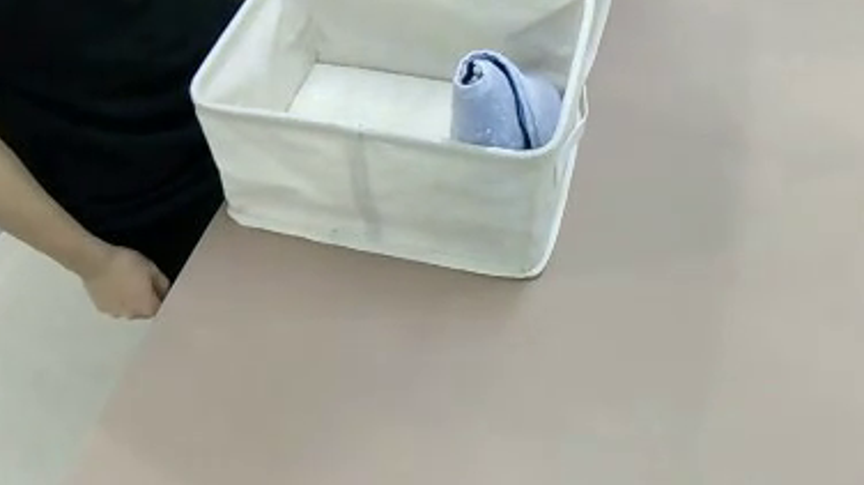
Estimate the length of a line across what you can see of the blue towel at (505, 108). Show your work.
True span ≈ 6.1 cm
Edge pixels: (498, 149), (513, 63)
Span in pixels = √((513 - 498)² + (149 - 63)²) = 87 px
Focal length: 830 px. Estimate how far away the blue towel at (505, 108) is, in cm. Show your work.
Distance = focal length × true span / span in pixels = 830 × 6.1 / 87 = 58.2 cm
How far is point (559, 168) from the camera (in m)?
0.61
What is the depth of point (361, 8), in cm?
74.4
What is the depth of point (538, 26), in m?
0.70
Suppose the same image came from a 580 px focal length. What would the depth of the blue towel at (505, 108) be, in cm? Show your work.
Distance = focal length × true span / span in pixels = 580 × 6.1 / 87 = 40.7 cm
